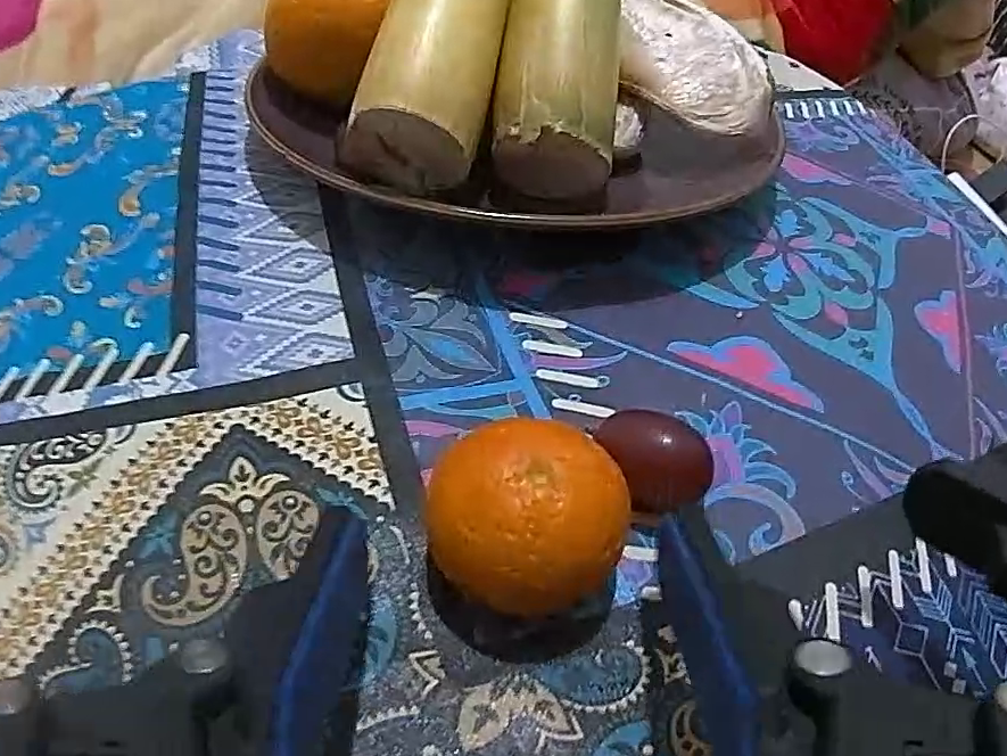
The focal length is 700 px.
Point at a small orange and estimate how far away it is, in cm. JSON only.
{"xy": [528, 512], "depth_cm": 11.1}
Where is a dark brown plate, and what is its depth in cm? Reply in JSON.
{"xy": [686, 173], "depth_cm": 22.4}
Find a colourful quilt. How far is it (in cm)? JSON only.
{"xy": [55, 384], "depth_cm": 15.0}
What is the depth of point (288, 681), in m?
0.073
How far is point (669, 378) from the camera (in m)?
0.173
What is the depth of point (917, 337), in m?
0.199
